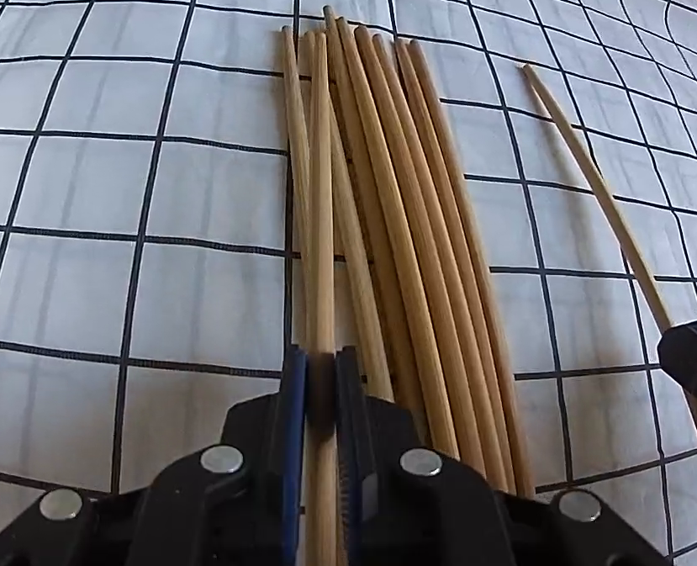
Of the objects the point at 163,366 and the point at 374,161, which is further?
the point at 374,161

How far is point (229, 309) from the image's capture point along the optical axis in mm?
148

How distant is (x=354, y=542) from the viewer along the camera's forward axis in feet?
0.234

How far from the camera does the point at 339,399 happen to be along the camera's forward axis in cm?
10.1

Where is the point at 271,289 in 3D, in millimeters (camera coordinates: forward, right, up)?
(153, -23, -2)

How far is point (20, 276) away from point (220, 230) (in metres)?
0.066

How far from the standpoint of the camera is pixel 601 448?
0.523 feet

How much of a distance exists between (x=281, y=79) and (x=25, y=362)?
136 millimetres

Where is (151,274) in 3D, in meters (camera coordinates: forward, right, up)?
(0.145, -0.058, 0.002)

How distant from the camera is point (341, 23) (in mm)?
201

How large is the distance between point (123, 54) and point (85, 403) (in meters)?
0.133

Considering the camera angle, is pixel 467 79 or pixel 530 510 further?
pixel 467 79

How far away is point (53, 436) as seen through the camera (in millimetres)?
121

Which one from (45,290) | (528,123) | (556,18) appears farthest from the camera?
(556,18)

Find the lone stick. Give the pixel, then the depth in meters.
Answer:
(599,190), 0.201 meters

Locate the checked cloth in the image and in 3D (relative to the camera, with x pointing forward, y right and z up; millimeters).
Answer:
[119,140], at (159, -78, 48)

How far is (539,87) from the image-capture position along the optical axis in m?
0.221

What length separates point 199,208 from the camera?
0.158 meters

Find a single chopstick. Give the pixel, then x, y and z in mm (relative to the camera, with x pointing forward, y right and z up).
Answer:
[321,207], at (159, -8, 23)

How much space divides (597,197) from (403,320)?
0.369 feet
